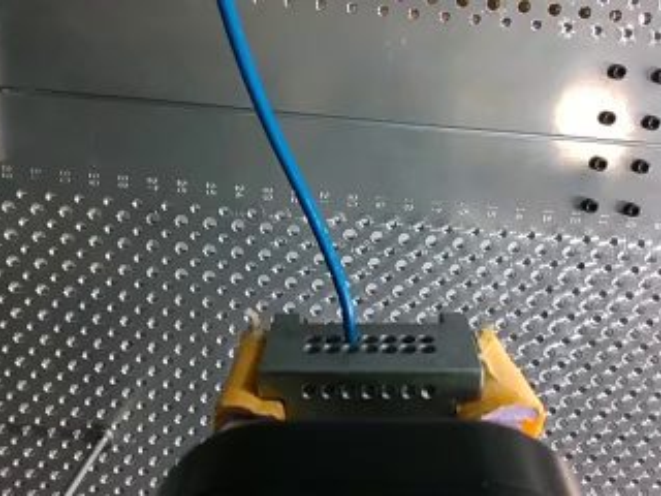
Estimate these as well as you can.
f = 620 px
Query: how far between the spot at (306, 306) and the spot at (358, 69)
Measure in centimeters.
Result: Approx. 17 centimeters.
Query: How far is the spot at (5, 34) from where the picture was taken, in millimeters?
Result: Approx. 418 millimeters.
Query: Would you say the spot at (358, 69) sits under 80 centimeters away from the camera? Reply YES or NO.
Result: YES.
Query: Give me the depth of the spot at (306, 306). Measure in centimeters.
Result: Approx. 46 centimeters.
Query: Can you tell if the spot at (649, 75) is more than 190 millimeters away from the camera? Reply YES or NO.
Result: YES.
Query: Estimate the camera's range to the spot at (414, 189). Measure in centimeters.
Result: Approx. 44 centimeters.
